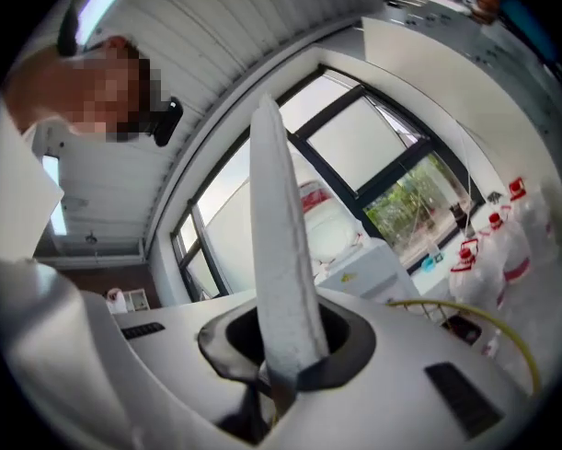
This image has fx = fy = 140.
How far back from the lens is the surface at (368,282)? Answer: about 35 cm
What's the camera's distance to the surface at (169,241)? Answer: about 217 cm
What's the range from the camera to the surface at (240,103)? Answer: about 116 cm
The surface at (403,144) is how far from the camera? Answer: about 86 cm
the depth at the surface at (361,282)? Answer: about 35 cm
